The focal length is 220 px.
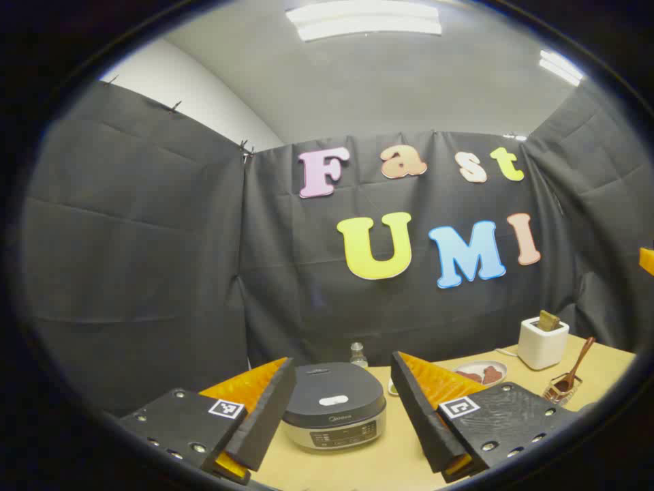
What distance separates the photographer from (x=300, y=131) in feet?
11.175

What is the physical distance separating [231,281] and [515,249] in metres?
1.479

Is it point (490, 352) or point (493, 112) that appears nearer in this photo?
point (490, 352)

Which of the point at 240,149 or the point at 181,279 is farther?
the point at 240,149

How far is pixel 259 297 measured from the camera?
102.7 cm

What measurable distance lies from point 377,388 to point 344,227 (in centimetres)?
80.4

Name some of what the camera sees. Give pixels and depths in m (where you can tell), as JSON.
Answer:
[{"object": "small bottle", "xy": [357, 355], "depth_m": 0.715}, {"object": "small glass holder", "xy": [561, 389]}, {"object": "plate", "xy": [479, 370], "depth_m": 0.515}, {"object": "wooden table", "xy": [385, 457]}, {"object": "white toaster", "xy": [542, 342]}, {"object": "wooden spoon", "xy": [578, 365]}]

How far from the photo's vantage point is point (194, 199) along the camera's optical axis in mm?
907

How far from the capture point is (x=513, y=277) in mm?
781

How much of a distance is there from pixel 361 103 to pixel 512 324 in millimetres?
3310

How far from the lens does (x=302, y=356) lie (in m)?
0.932

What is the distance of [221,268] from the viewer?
97.6 centimetres

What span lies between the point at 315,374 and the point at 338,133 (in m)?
3.759

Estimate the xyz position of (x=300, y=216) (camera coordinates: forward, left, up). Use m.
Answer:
(1.117, 0.138, 0.170)

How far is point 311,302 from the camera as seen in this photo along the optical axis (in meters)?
0.981

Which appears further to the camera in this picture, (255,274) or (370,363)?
(255,274)

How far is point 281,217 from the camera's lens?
114.3 cm

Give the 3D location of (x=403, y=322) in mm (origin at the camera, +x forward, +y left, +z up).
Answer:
(877, -339, -396)
